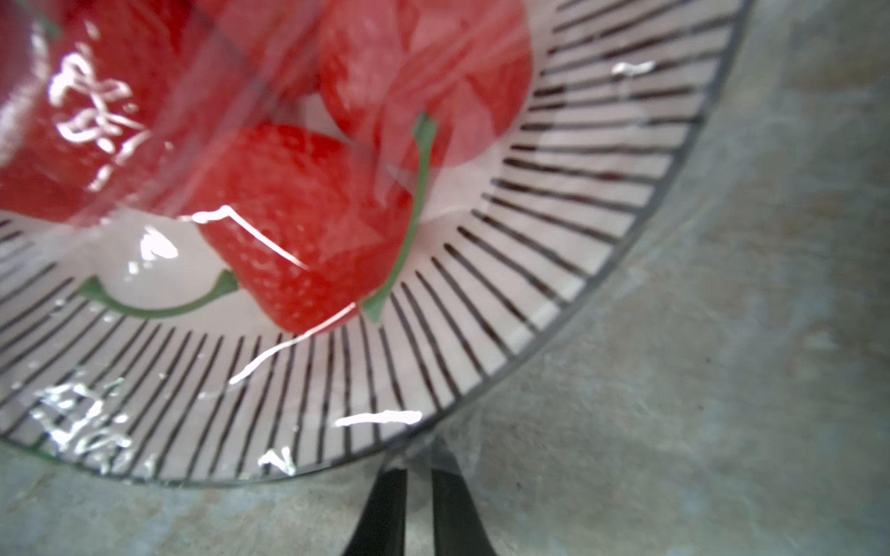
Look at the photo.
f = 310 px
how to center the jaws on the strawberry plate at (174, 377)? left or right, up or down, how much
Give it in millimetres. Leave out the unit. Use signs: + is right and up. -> (-61, +34)
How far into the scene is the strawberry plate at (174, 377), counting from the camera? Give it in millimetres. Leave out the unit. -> 75
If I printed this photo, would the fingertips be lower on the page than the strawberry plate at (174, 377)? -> yes
